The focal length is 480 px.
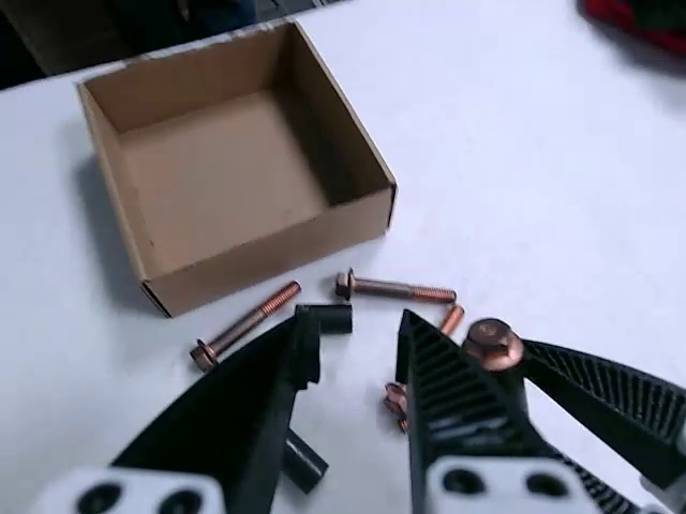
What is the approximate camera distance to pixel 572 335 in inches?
11.83

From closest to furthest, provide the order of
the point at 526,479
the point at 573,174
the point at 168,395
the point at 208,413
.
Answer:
the point at 526,479 < the point at 208,413 < the point at 168,395 < the point at 573,174

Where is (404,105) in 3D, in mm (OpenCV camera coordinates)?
(51, -125, 404)

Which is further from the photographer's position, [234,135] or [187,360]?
[234,135]

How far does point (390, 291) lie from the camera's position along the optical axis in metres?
0.311

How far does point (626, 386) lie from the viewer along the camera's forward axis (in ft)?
0.538

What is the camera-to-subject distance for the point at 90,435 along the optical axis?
0.875 ft

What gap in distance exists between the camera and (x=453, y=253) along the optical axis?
1.090 feet

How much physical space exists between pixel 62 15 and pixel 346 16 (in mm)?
1281

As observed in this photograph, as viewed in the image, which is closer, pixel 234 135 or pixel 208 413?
pixel 208 413

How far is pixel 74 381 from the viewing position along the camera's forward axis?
281mm

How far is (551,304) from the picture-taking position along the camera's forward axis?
310 mm

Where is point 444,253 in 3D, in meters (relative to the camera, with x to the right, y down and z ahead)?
(0.069, -0.001, 0.332)

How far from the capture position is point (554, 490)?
0.229ft

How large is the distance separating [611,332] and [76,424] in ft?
1.047

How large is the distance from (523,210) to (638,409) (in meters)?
0.215

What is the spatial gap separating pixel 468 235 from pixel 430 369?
9.77 inches
